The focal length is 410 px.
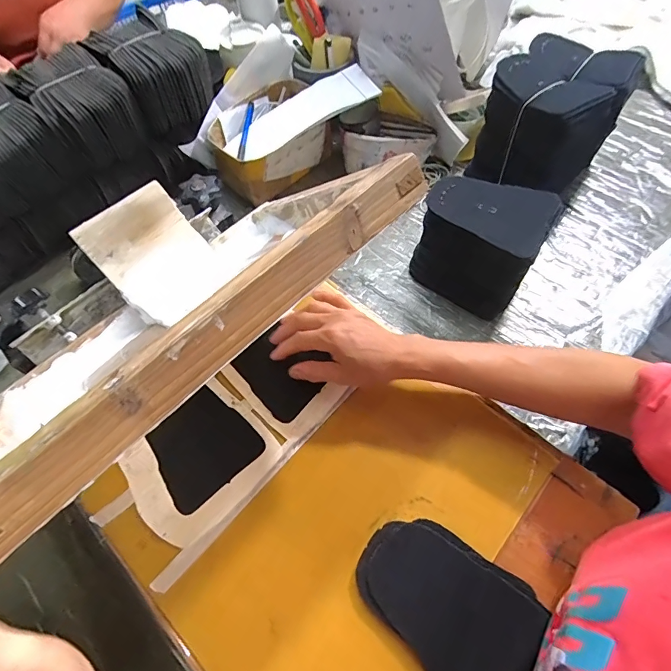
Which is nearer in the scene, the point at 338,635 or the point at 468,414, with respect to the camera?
the point at 338,635

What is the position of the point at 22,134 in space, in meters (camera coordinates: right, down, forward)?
(-0.383, -0.246, 0.502)

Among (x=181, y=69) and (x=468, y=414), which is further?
(x=181, y=69)

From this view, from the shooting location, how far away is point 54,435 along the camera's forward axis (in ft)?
0.652

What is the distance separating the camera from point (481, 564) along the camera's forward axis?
0.356 metres

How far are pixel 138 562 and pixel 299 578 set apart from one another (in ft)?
0.493

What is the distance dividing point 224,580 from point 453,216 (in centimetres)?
44.1

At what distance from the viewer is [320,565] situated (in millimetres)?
361

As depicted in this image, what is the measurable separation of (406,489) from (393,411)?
0.261 feet

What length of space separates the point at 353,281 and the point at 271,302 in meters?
0.347

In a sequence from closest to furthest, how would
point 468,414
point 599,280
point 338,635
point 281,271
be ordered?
point 281,271 → point 338,635 → point 468,414 → point 599,280

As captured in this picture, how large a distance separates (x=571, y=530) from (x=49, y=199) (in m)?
0.750

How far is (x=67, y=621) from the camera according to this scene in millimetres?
392

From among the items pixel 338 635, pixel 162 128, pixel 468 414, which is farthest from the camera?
pixel 162 128

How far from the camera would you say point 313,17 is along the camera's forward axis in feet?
2.092

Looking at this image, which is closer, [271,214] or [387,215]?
[387,215]

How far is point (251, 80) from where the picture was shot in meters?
0.657

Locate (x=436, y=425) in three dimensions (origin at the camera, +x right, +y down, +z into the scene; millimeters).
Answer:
(106, 94, 430)

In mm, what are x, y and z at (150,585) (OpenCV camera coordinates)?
(-165, 223, 366)

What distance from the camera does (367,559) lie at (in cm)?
35.8

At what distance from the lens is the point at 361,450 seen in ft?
1.316

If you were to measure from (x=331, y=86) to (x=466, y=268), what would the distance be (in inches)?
14.77

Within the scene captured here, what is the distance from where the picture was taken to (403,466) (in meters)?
0.403
